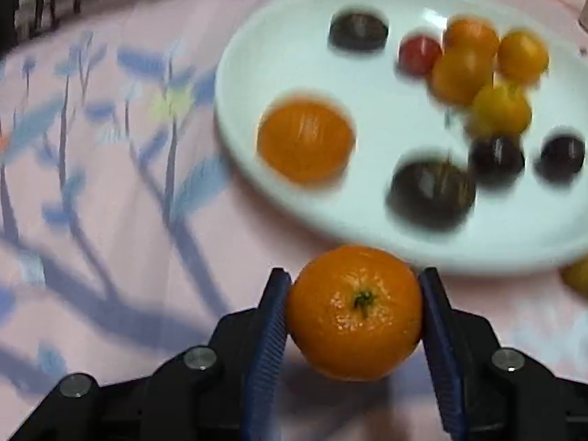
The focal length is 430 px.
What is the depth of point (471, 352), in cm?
8.2
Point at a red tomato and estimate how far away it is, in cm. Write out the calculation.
Location: (419, 50)
Edge pixels: (408, 75), (428, 35)
Apparent size = √((428 − 408)² + (75 − 35)²) = 45 px
Real size ≈ 3.0 cm
Depth = focal length × real size / apparent size = 430 × 3.0 / 45 = 28.7 cm
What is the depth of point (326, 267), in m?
0.109
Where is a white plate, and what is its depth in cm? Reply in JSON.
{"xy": [534, 226], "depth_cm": 20.3}
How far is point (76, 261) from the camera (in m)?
0.174
